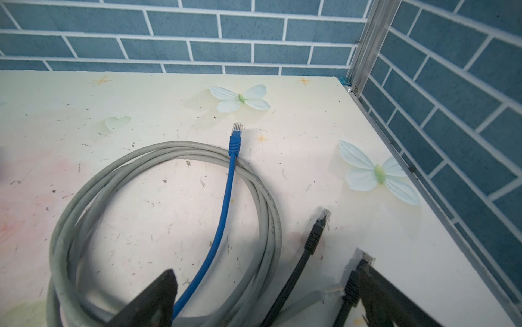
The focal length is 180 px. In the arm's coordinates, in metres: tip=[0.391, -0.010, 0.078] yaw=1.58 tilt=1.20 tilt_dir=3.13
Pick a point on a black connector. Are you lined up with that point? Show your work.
Black connector: pixel (314, 236)
Spot straight below the gripper: (260, 297)
Offset right in the image ≈ 0.047 m
Offset up in the image ≈ 0.043 m
Image right, in the arm's axes = (cos(yaw), sin(yaw)) = (cos(1.58), sin(1.58)) = (-0.009, 1.000)
Image up, in the arm's axes = (-sin(yaw), cos(yaw)) = (-1.000, -0.009)
Move = offset right × image right + offset up × image up = 0.047 × (-0.009, 1.000) + 0.043 × (-1.000, -0.009) = (-0.043, 0.047) m
Target = tip + move = (0.391, -0.010) + (-0.043, 0.047) = (0.348, 0.037) m
Distance to move = √((-0.043)² + 0.047²) = 0.064 m
Lined up (within 0.02 m)? 0.064 ≥ 0.02, so no
